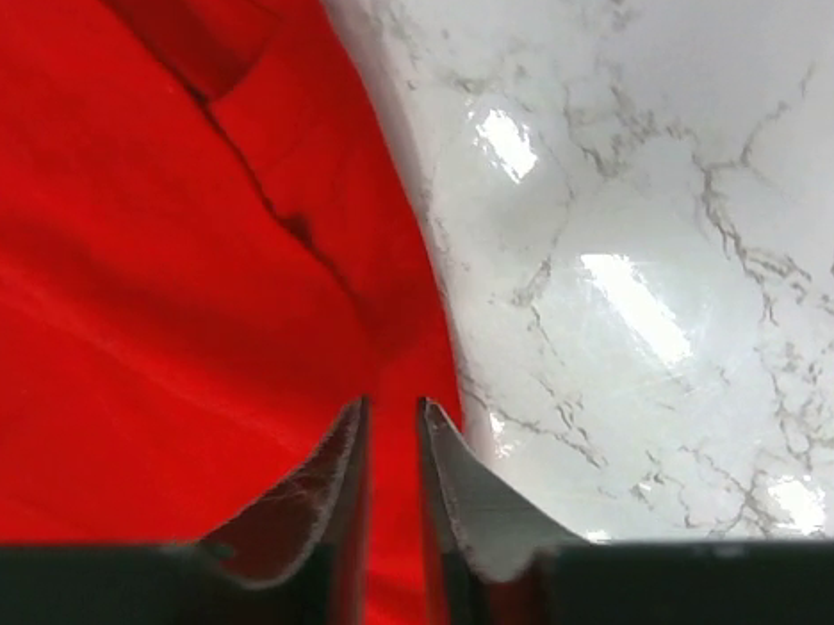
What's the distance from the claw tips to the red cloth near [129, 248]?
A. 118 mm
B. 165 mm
A
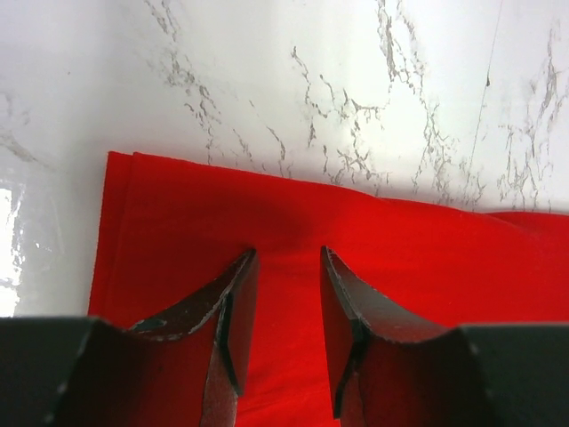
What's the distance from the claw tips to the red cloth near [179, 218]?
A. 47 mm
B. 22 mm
A
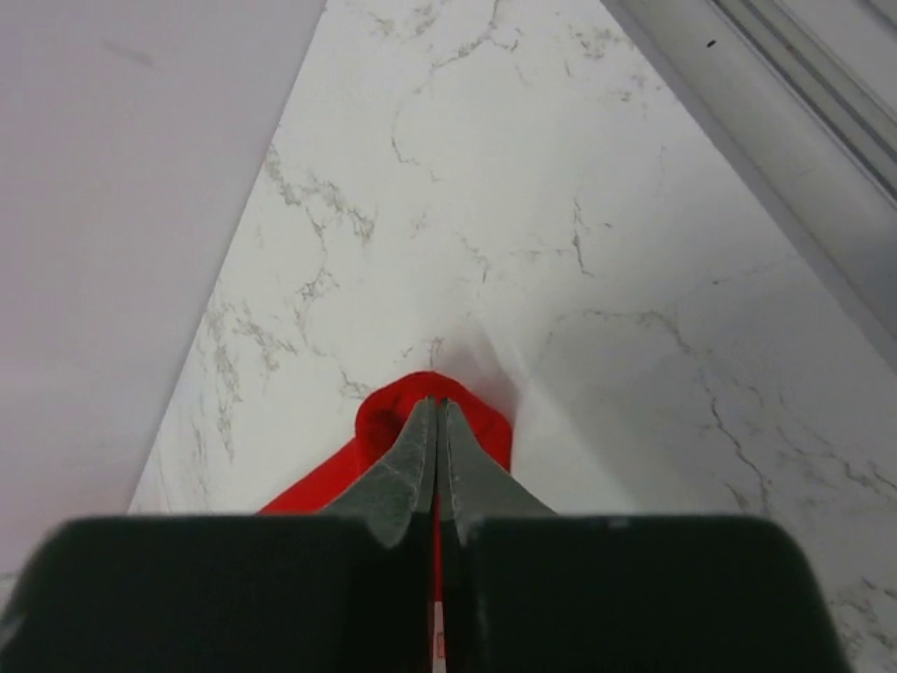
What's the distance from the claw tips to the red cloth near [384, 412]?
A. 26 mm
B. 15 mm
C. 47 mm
C
